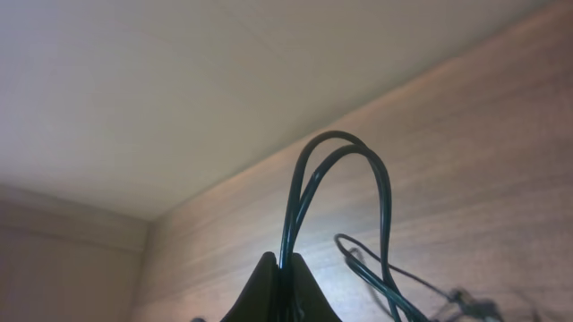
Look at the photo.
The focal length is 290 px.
**Can you tell how far the spot at column 212, row 215 is from the camera? Answer in inches. No need to be exact.**
30 inches

**I'd like to know how much farther the spot at column 252, row 226 is than the spot at column 448, row 97 from where the camera is. Answer in inches. No need to be exact.**
8 inches

**does the spot at column 209, row 268 sit further than 40 inches away from the lens
Write 1 for yes and 0 for no.**
0

**How much farther into the scene does the spot at column 105, row 183 lie than the spot at column 425, row 146? Answer in inches. No need to be exact.**
14 inches

